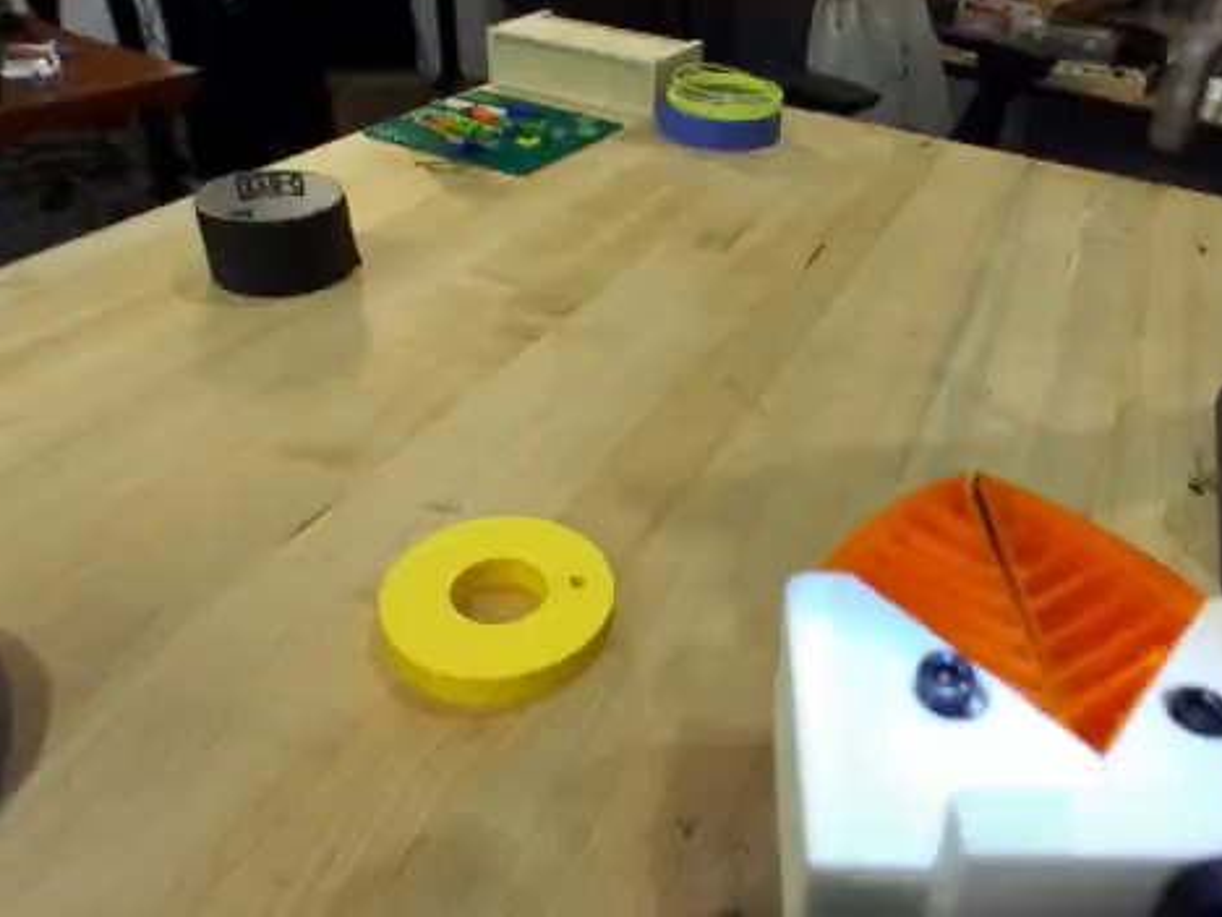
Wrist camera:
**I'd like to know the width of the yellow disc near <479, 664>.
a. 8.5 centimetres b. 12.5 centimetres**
a

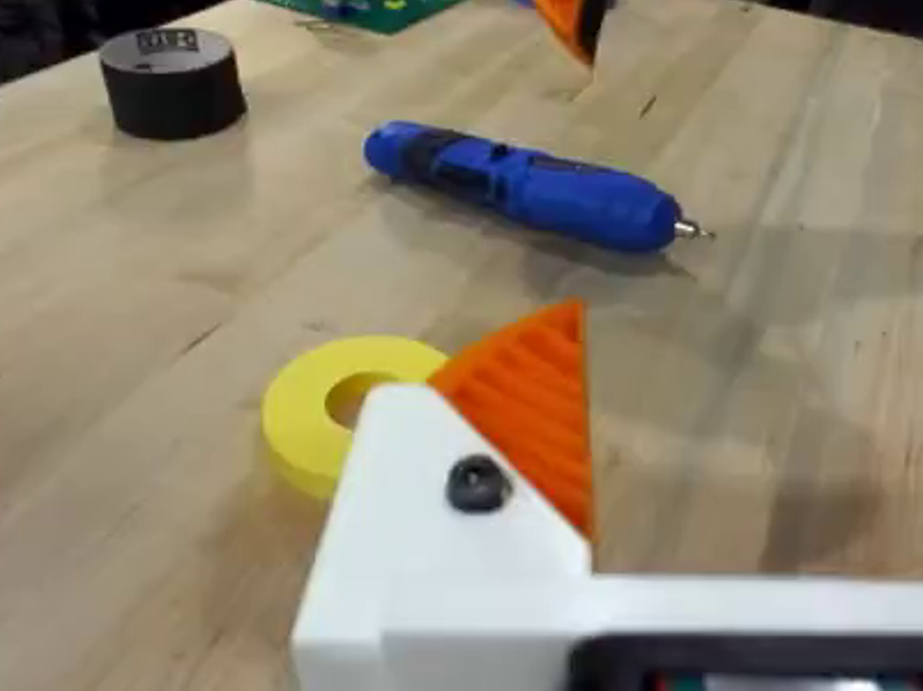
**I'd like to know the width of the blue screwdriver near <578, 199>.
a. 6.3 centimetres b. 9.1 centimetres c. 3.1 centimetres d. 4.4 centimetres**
d

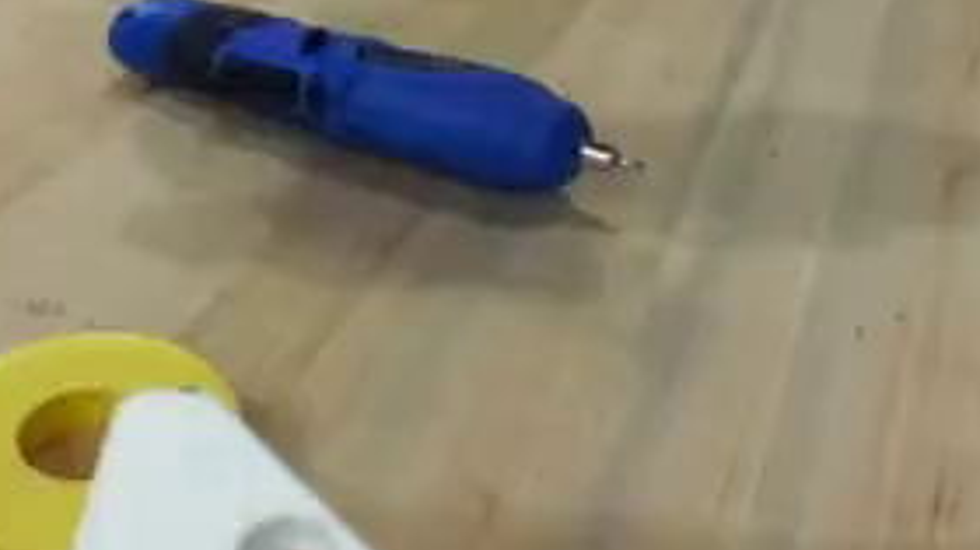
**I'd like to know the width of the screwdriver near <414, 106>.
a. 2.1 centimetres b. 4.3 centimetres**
b

